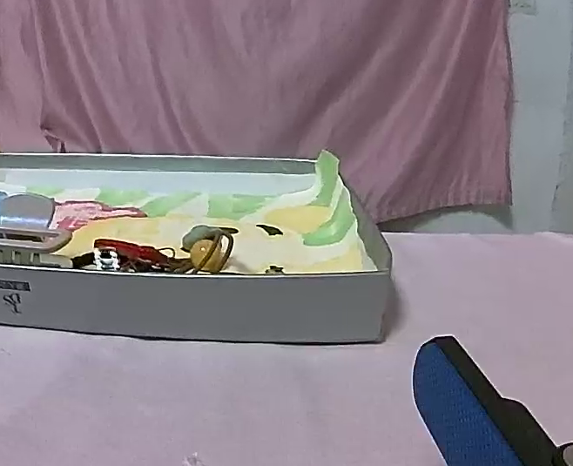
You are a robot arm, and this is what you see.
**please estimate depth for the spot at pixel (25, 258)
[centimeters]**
24.1

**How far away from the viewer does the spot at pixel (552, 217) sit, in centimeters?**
148.6

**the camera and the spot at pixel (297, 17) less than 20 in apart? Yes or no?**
no

